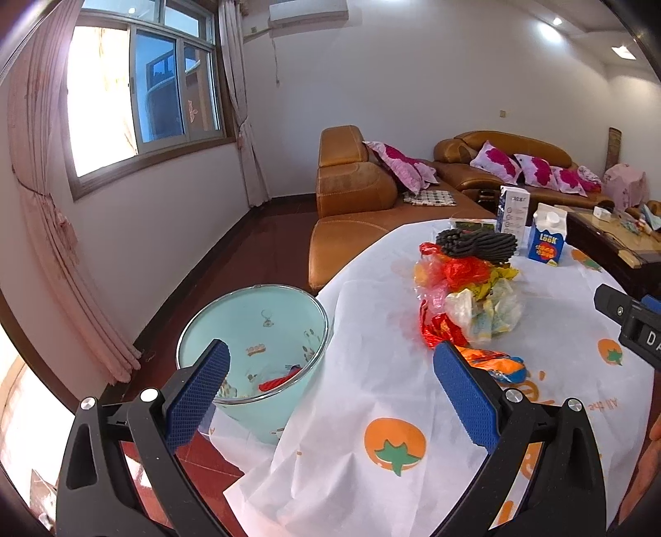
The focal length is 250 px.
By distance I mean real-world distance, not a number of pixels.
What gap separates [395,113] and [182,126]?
2.048m

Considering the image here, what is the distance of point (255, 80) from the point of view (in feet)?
6.846

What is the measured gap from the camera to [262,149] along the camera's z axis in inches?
97.19

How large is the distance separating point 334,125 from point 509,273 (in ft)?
8.453

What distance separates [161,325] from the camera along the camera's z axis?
1196mm

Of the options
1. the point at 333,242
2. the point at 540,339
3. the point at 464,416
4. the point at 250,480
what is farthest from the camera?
the point at 333,242

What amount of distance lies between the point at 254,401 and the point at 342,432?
0.321ft

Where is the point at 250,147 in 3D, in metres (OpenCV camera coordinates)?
(-0.808, -1.240, 2.249)

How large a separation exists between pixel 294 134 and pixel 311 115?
0.272 m

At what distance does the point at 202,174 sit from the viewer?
1672 millimetres

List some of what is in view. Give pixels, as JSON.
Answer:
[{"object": "red scrap", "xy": [279, 381]}]

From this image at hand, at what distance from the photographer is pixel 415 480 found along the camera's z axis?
0.152 meters

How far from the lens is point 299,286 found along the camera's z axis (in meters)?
1.526

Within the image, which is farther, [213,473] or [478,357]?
[213,473]

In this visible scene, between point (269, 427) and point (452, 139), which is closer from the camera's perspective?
point (269, 427)

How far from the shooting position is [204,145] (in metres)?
1.650

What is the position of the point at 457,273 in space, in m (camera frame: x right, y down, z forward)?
(0.155, 0.002, 0.285)

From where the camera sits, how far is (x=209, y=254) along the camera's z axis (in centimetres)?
178.7
